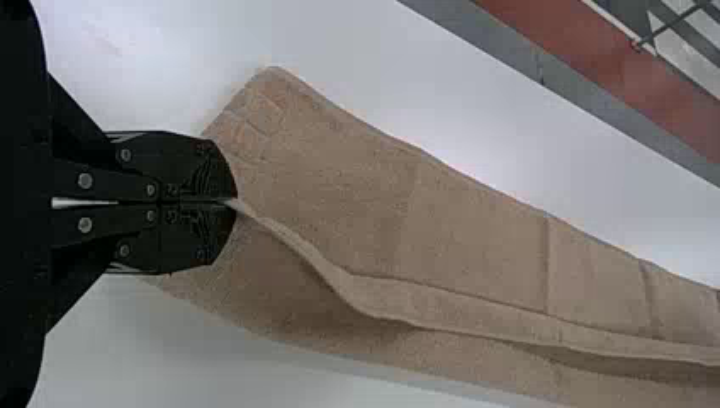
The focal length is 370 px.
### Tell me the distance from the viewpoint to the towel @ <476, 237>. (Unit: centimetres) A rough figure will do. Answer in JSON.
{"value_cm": 39}

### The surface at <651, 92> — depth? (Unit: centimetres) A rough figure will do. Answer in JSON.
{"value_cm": 273}

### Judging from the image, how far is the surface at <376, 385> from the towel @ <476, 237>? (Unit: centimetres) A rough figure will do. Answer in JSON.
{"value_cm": 18}

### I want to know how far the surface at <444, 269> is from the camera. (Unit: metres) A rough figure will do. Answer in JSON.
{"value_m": 0.36}

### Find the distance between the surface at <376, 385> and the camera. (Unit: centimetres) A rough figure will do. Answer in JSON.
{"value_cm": 30}

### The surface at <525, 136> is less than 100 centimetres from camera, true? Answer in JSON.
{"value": true}

